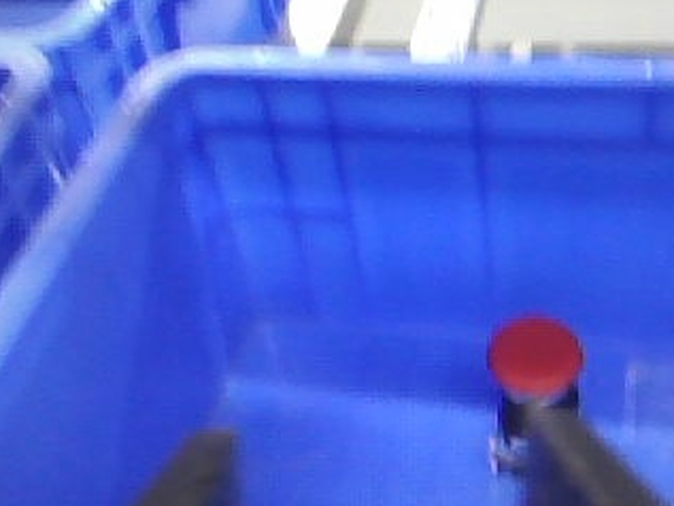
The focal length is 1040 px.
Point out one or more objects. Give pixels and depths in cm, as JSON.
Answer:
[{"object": "box", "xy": [388, 179], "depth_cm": 46.9}]

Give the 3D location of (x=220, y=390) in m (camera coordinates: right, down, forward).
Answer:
(-0.058, 0.068, 0.524)

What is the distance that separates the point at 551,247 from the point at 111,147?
0.200m

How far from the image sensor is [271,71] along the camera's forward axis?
444mm

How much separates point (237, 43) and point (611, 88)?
13.41 inches

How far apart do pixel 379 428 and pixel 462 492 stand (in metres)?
0.051

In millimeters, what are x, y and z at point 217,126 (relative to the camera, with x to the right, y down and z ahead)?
(-54, -57, 470)

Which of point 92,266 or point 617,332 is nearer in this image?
point 92,266

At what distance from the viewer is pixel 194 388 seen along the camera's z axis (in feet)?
1.634

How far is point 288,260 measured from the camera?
521 millimetres

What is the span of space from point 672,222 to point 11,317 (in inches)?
10.72

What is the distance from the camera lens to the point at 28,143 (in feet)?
1.488

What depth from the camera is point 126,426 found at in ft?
1.416

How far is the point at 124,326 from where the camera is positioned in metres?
0.425

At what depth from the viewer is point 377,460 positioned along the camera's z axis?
1.604ft

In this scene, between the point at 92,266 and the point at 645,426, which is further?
the point at 645,426

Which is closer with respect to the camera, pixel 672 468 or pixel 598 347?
pixel 672 468

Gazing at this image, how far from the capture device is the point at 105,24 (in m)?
0.510
